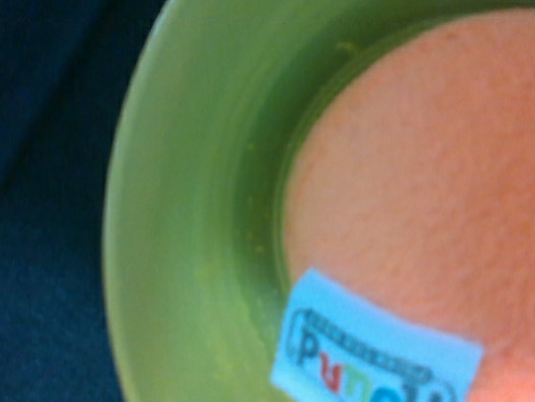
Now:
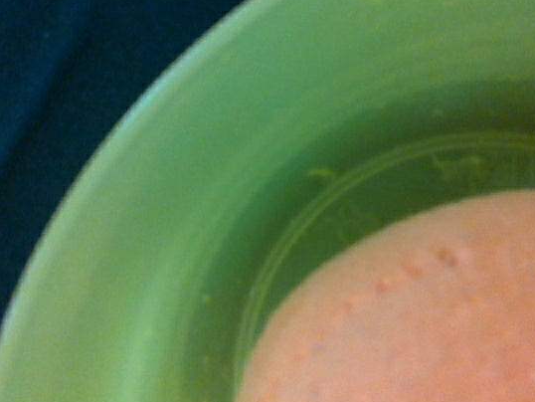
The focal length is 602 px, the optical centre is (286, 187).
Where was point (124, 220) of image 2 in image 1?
[208, 25]
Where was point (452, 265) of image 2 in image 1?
[456, 36]
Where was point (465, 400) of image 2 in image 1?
[465, 101]
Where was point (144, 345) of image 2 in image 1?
[211, 159]
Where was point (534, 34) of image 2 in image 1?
out of view
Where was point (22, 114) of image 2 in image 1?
[95, 4]
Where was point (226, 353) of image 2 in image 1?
[267, 198]
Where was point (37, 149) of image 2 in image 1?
[108, 33]
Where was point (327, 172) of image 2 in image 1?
[351, 46]
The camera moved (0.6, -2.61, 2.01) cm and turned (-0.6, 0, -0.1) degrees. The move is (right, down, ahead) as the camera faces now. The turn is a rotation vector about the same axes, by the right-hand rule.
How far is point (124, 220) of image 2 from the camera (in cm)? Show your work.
Same point in image 1: (208, 25)
Lens distortion: small
With the camera's turn undone = (208, 25) rotated by (0.6, 0, 0.1) degrees = (208, 18)
Disparity in y = 18 - 220 = -202 px
Pixels from centre = 18 - 187 = -169 px
Depth = (focal length * move down - pixels from centre * move ahead) / disparity = (602 * (-2.61) - (-169) * 2.01) / (-202) = (-1571.22 - (-339.69)) / (-202) = -1231.53 / (-202) = 6.1 cm
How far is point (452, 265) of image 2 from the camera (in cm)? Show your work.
Same point in image 1: (456, 36)
Lens distortion: small
With the camera's turn undone = (456, 36) rotated by (0.6, 0, 0.1) degrees = (457, 30)
Disparity in y = 30 - 265 = -235 px
Pixels from centre = 30 - 187 = -157 px
Depth = (focal length * move down - pixels from centre * move ahead) / disparity = (602 * (-2.61) - (-157) * 2.01) / (-235) = (-1571.22 - (-315.57)) / (-235) = -1255.65 / (-235) = 5.3 cm
